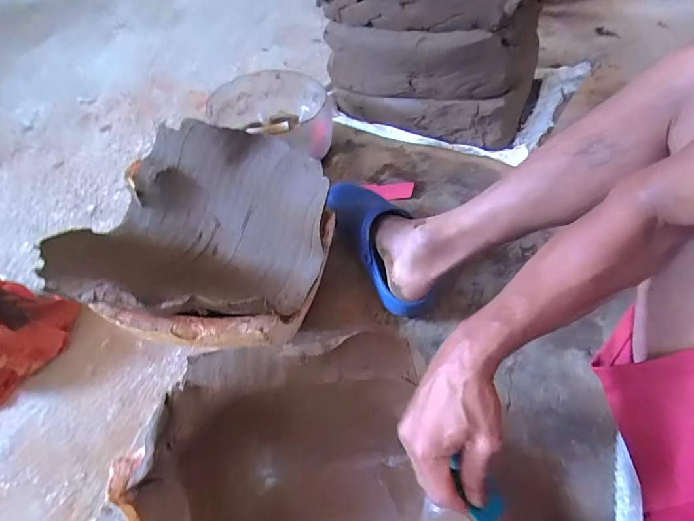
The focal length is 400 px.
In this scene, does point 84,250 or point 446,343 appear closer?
point 446,343

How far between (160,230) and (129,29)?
0.913m

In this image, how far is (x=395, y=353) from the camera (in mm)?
455

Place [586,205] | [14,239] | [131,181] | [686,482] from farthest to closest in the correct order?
1. [14,239]
2. [131,181]
3. [586,205]
4. [686,482]

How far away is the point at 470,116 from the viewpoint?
0.801 meters

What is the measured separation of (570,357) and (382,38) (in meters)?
0.632

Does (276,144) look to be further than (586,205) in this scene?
Yes

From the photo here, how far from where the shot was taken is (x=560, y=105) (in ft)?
3.054

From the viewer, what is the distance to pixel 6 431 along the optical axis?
0.551 metres

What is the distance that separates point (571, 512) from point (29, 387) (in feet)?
2.420

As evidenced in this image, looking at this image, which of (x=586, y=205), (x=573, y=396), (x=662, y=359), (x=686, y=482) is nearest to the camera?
(x=686, y=482)

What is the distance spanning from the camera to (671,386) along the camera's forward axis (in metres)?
0.391

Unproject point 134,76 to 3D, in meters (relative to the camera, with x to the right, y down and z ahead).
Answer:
(-0.567, -0.490, 1.072)

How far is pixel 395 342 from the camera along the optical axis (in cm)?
46.4

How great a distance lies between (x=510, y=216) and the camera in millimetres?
518

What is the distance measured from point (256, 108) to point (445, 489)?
2.694 feet

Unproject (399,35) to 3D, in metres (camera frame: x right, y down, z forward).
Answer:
(0.096, -0.411, 0.733)

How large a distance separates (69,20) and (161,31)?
392mm

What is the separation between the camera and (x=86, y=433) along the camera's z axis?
0.543m

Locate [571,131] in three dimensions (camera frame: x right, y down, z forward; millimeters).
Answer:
(273, -157, 489)

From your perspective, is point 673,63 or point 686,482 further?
point 673,63

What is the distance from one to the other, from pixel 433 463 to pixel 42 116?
3.867ft

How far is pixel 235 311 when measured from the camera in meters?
0.473
